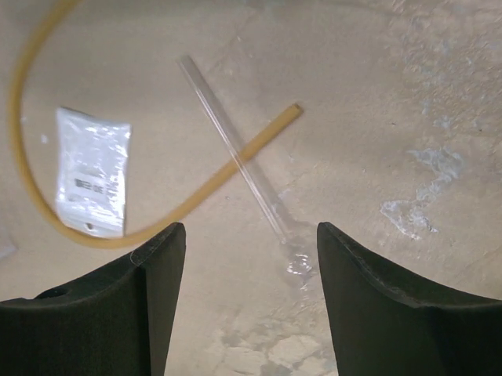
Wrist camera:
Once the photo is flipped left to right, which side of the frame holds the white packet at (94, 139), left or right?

right

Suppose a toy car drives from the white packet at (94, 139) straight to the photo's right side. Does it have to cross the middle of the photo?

yes

